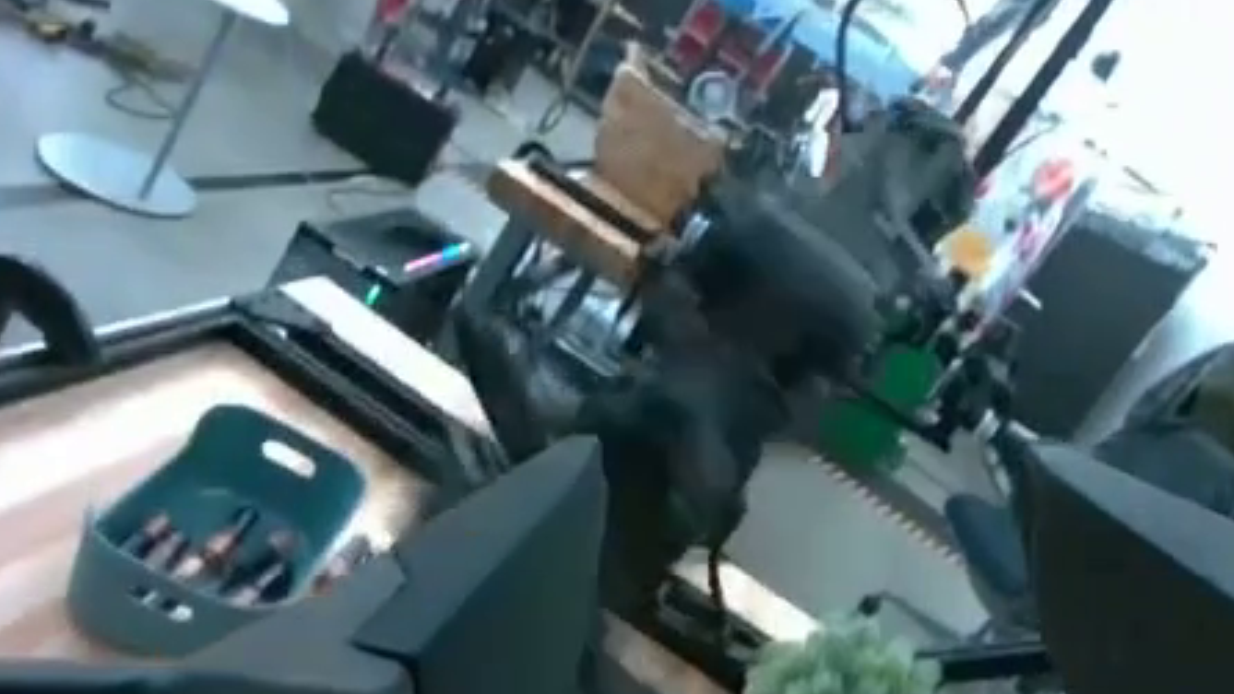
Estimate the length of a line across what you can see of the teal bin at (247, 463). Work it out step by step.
Actual span ~ 16.1 cm
Edges: (98, 640), (320, 445)
Apparent span = sqrt((320 - 98)**2 + (640 - 445)**2) = 295 px
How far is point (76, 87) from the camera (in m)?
3.004
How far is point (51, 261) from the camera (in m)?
2.153
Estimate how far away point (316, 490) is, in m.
0.562
